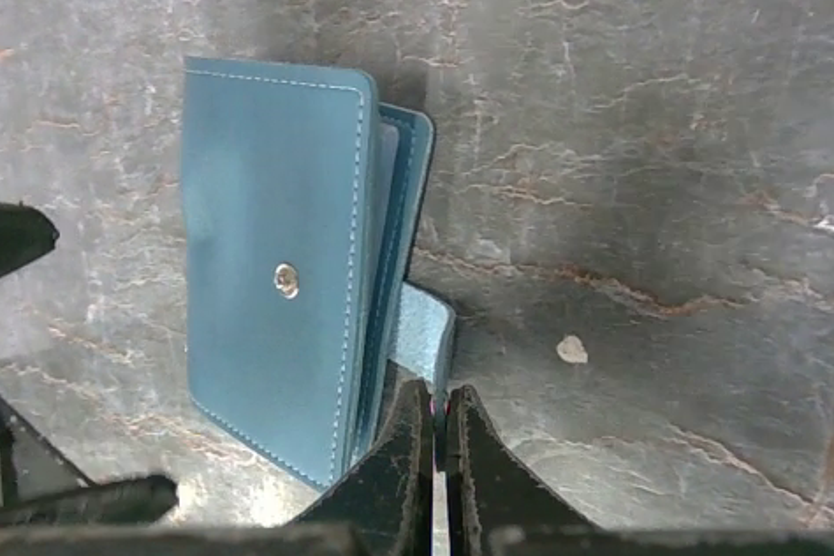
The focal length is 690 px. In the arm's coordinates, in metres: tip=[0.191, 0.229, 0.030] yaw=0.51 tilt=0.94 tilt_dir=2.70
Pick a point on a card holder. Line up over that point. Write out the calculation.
Card holder: pixel (303, 175)
Going straight down, the gripper lands at: (492, 382)
Offset right in the image ≈ -0.037 m
Offset up in the image ≈ 0.048 m
Image right, in the arm's axes = (cos(yaw), sin(yaw)) = (cos(0.51), sin(0.51)) = (0.873, 0.488)
Image up, in the arm's axes = (-sin(yaw), cos(yaw)) = (-0.488, 0.873)
Move = offset right × image right + offset up × image up = -0.037 × (0.873, 0.488) + 0.048 × (-0.488, 0.873) = (-0.056, 0.024) m
Target = tip + move = (0.191, 0.229) + (-0.056, 0.024) = (0.135, 0.253) m
Length of the move = √((-0.056)² + 0.024²) = 0.061 m
Lined up before moving (within 0.02 m)? 0.061 ≥ 0.02, so no
